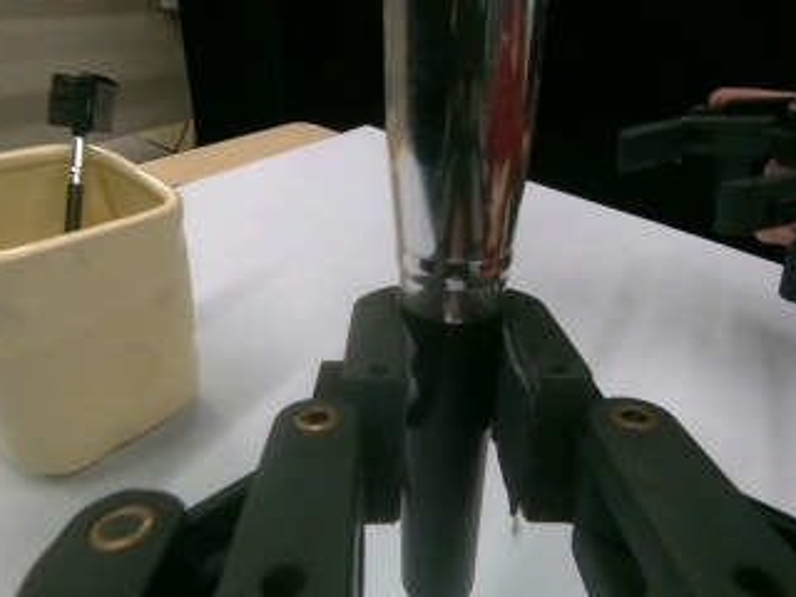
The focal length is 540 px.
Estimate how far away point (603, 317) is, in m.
0.38
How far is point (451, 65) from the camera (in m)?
0.06
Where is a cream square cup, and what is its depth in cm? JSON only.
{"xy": [58, 314], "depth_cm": 17.8}
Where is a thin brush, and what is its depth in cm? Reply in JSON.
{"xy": [80, 93], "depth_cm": 22.8}
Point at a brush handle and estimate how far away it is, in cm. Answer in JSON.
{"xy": [75, 205], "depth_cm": 22.6}
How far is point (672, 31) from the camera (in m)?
0.81
